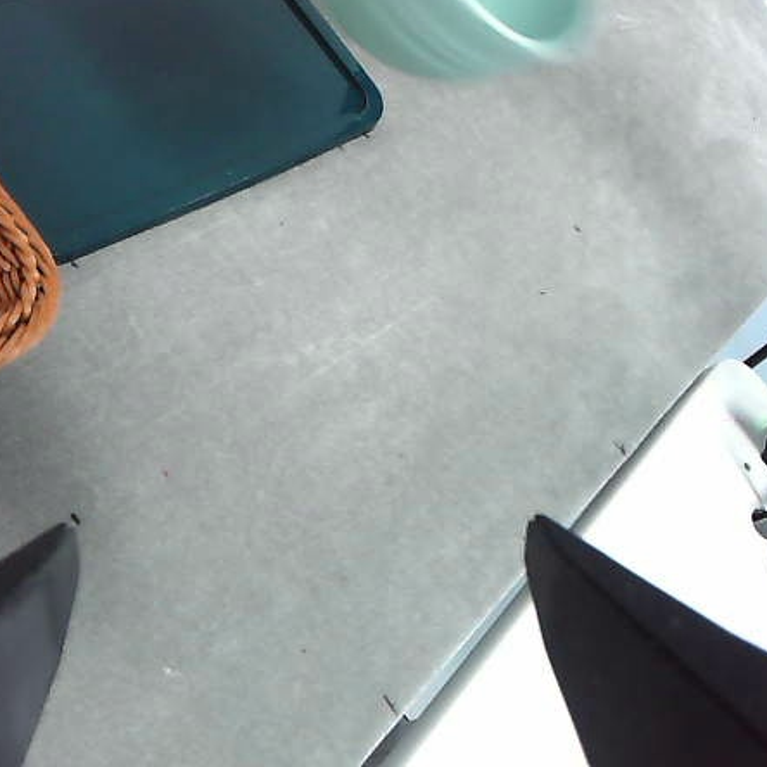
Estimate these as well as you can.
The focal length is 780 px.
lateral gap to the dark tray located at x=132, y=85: 9.6 cm left.
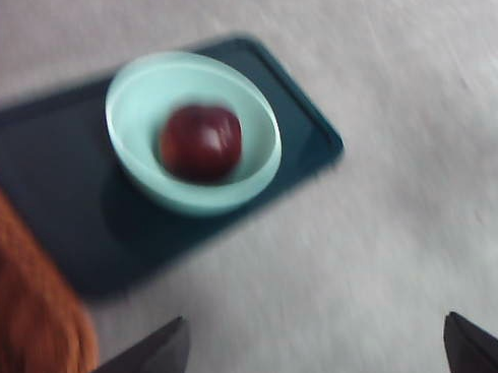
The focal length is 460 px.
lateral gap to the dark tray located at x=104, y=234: 15.2 cm left.
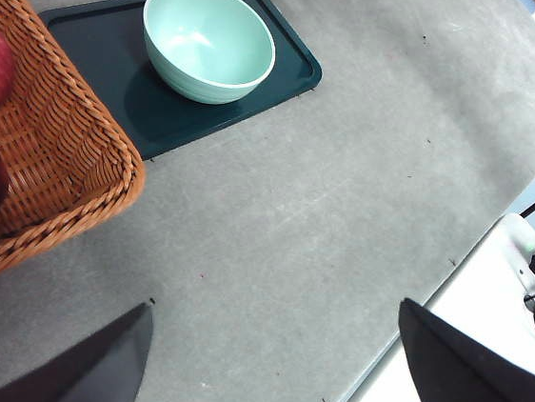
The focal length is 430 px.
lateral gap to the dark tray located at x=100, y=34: 16.6 cm left.
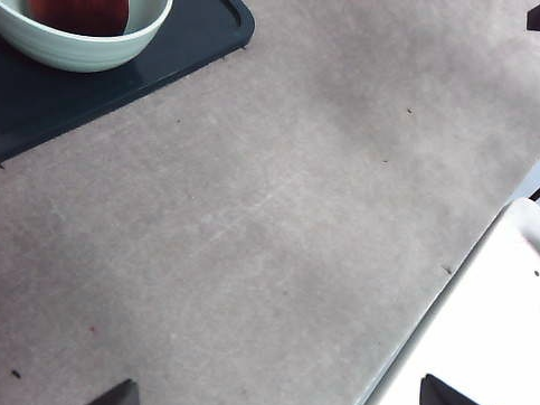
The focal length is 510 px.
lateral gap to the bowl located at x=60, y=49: 12.6 cm left.
